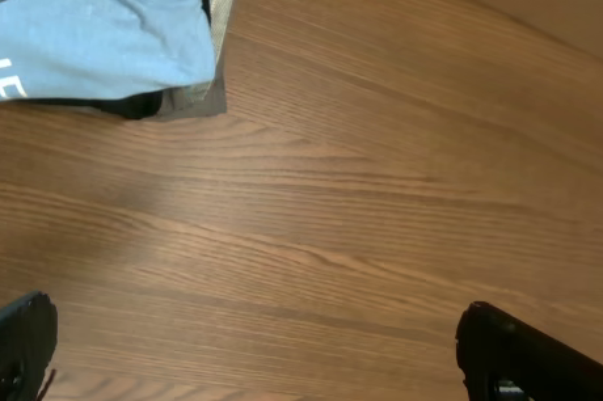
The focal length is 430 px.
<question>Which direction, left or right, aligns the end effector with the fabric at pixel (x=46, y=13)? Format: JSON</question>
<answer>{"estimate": "left"}</answer>
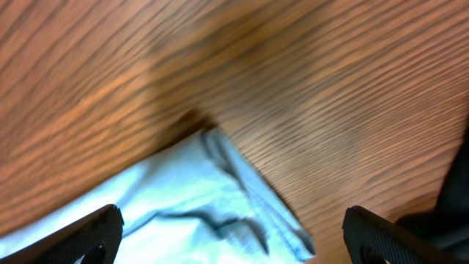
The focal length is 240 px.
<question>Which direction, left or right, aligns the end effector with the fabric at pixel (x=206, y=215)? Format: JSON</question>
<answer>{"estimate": "left"}</answer>
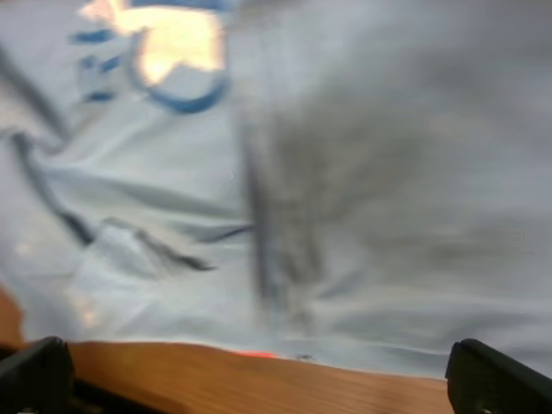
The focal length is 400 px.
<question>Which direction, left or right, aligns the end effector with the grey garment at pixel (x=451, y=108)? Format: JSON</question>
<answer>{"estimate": "right"}</answer>
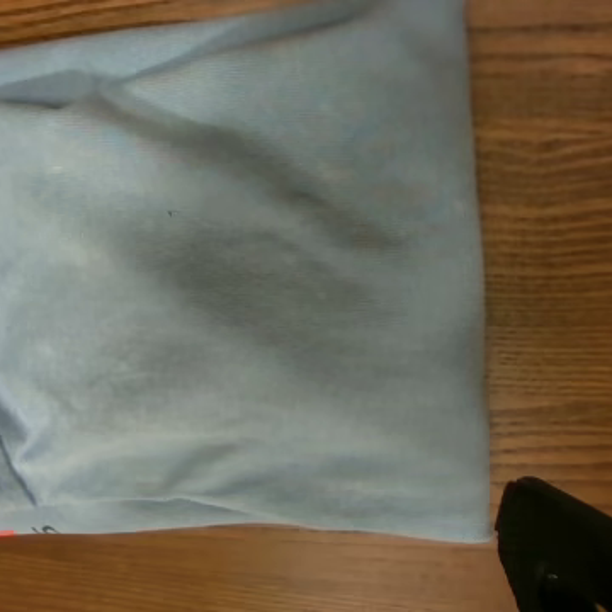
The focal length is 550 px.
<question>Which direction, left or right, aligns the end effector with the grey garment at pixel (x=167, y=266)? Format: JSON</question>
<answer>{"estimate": "left"}</answer>
